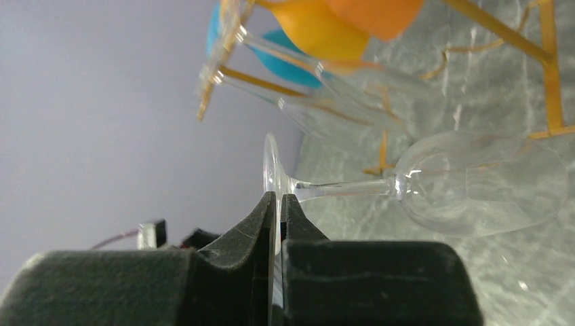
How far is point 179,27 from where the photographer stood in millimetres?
746

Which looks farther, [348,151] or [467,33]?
[348,151]

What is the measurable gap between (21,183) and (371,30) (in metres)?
0.78

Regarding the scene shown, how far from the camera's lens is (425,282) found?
3.1cm

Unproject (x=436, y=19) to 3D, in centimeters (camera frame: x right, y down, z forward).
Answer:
(23.8, -23.6, 48.4)

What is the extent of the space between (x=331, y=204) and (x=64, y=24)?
72.6cm

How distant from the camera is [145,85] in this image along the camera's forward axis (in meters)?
0.72

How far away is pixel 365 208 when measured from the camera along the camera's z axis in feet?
1.85

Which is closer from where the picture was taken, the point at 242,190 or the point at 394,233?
the point at 394,233

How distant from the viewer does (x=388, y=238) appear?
496 millimetres

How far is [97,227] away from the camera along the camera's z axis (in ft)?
2.30

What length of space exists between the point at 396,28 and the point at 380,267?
1.034 feet

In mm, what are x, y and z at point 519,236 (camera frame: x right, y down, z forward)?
(251, 82, 323)

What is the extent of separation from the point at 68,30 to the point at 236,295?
84.6 cm

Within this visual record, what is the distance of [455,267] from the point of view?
3.3 centimetres

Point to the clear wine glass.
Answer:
[474, 183]

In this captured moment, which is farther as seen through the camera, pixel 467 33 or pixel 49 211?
pixel 49 211

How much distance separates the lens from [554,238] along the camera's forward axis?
29.5 cm
